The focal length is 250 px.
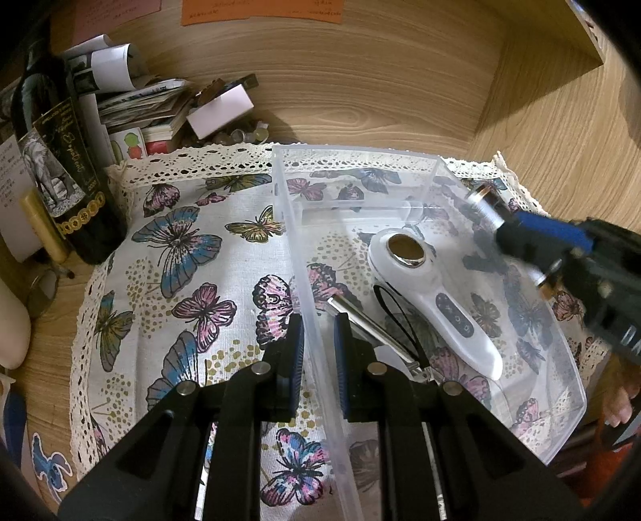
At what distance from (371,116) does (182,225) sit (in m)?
0.315

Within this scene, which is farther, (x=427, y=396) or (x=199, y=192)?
(x=199, y=192)

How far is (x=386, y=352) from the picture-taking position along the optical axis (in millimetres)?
145

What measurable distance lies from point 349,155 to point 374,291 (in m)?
0.112

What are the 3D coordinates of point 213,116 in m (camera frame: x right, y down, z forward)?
(-0.116, -0.156, 0.217)

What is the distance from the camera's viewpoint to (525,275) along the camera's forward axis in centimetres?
22.7

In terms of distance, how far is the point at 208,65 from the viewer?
8.54 inches

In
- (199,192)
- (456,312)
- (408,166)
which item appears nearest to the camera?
(456,312)

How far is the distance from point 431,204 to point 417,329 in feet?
0.469

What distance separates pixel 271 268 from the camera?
0.627 ft

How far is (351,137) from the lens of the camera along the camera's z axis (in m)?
0.359

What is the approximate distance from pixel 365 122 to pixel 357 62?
0.337ft

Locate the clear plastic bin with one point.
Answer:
[569, 361]

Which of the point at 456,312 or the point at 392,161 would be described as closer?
the point at 456,312

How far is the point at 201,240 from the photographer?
0.197 metres

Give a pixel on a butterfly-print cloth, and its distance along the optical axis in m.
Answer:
[192,281], 0.173 m

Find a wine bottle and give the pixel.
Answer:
[60, 160]

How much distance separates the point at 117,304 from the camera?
0.149 metres

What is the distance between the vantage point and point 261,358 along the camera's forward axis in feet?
0.470

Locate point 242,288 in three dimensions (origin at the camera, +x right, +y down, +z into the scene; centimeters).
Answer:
(-5.8, 2.1, 17.5)
